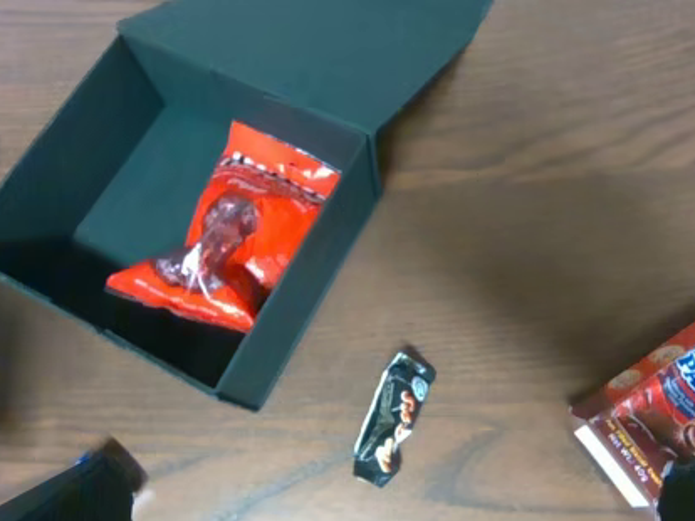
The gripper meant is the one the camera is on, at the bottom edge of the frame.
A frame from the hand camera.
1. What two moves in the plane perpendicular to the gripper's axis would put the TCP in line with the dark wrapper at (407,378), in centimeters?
right: 0.8 / down: 11.9
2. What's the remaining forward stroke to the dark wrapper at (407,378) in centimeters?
22.4
